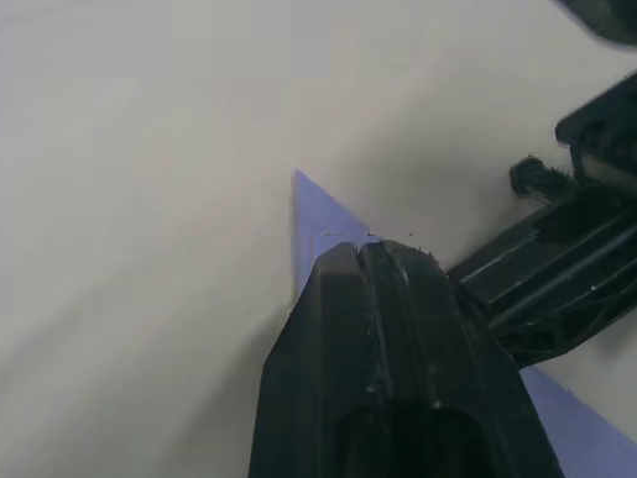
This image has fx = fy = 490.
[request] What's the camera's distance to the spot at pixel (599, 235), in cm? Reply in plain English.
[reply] Seen from the camera, the spot at pixel (599, 235) lies at a depth of 11.0 centimeters.
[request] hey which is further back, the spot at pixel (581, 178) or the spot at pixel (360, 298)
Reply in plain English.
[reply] As for the spot at pixel (581, 178) and the spot at pixel (360, 298), the farther away is the spot at pixel (581, 178).
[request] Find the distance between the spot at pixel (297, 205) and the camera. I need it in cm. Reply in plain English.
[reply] The camera sees the spot at pixel (297, 205) at a depth of 17.0 centimeters.
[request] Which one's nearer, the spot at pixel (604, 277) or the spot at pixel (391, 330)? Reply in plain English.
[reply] Out of the spot at pixel (604, 277) and the spot at pixel (391, 330), closest to the camera is the spot at pixel (391, 330).
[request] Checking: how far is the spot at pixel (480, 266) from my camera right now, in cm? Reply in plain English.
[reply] The distance from the camera to the spot at pixel (480, 266) is 10.5 centimeters.
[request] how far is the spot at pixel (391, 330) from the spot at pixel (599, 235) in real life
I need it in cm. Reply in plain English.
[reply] Measured in 3D, the distance from the spot at pixel (599, 235) to the spot at pixel (391, 330) is 7.4 centimeters.
